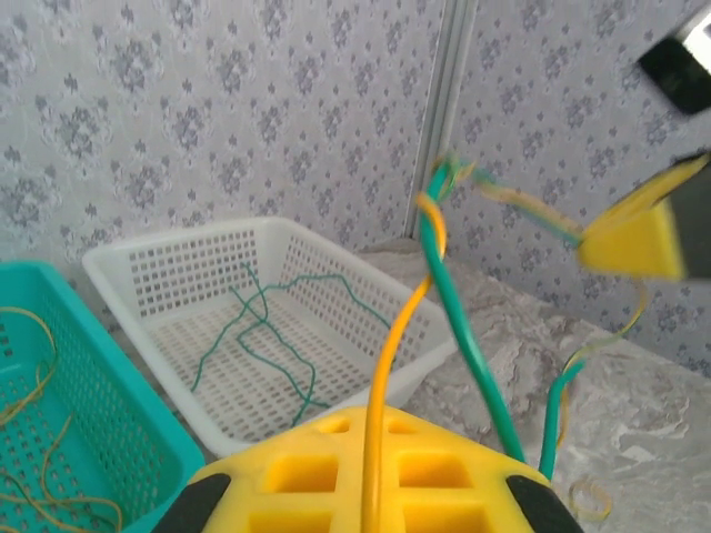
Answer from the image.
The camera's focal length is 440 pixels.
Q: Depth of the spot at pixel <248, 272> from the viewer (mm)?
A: Around 607 millimeters.
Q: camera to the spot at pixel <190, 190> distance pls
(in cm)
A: Around 54.3 centimeters.
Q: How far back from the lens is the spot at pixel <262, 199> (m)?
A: Around 0.630 meters.
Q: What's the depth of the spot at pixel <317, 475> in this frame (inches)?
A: Around 2.8 inches.
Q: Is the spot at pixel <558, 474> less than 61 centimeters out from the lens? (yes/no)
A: Yes.
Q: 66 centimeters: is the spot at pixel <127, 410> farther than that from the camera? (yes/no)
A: No.
